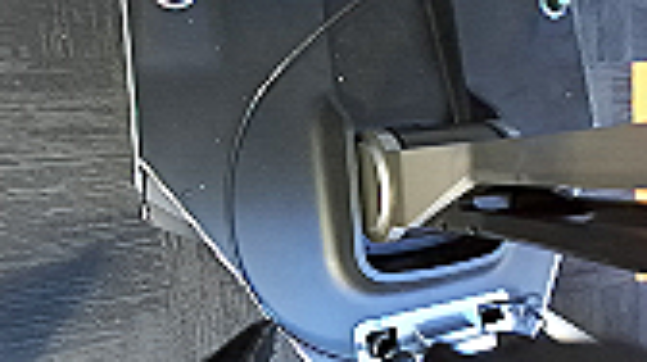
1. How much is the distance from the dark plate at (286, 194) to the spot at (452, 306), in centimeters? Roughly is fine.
25 cm
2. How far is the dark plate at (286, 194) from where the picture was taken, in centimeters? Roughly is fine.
39 cm
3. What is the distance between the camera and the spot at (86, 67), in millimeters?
583 mm
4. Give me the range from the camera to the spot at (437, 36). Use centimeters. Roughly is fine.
50 cm
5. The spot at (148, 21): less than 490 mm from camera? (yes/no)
yes
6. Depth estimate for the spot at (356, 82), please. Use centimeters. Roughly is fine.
46 cm
